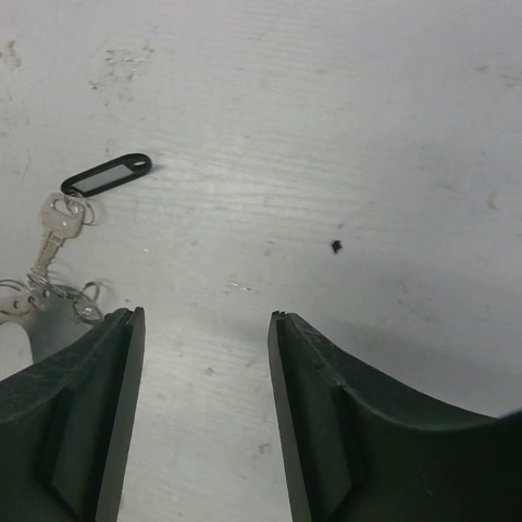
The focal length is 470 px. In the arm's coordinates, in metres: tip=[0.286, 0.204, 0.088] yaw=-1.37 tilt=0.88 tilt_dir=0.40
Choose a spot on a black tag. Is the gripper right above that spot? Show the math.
Black tag: pixel (120, 171)
Going straight down, the gripper lands at: (247, 294)
Offset right in the image ≈ -0.066 m
Offset up in the image ≈ 0.062 m
Image right, in the arm's axes = (cos(yaw), sin(yaw)) = (cos(-1.37), sin(-1.37)) = (0.199, -0.980)
Image up, in the arm's axes = (-sin(yaw), cos(yaw)) = (0.980, 0.199)
Move = offset right × image right + offset up × image up = -0.066 × (0.199, -0.980) + 0.062 × (0.980, 0.199) = (0.048, 0.077) m
Goal = tip + move = (0.286, 0.204) + (0.048, 0.077) = (0.334, 0.281) m
Length of the move = √(0.048² + 0.077²) = 0.091 m
Lined up (within 0.02 m)? 0.091 ≥ 0.02, so no
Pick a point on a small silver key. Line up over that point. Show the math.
Small silver key: pixel (62, 223)
Going straight down, the gripper lands at: (247, 294)
Offset right in the image ≈ -0.100 m
Offset up in the image ≈ 0.037 m
Image right, in the arm's axes = (cos(yaw), sin(yaw)) = (cos(-1.37), sin(-1.37)) = (0.199, -0.980)
Image up, in the arm's axes = (-sin(yaw), cos(yaw)) = (0.980, 0.199)
Move = offset right × image right + offset up × image up = -0.100 × (0.199, -0.980) + 0.037 × (0.980, 0.199) = (0.016, 0.105) m
Goal = tip + move = (0.286, 0.204) + (0.016, 0.105) = (0.302, 0.309) m
Length of the move = √(0.016² + 0.105²) = 0.106 m
Lined up already (within 0.02 m)? 0.106 ≥ 0.02, so no
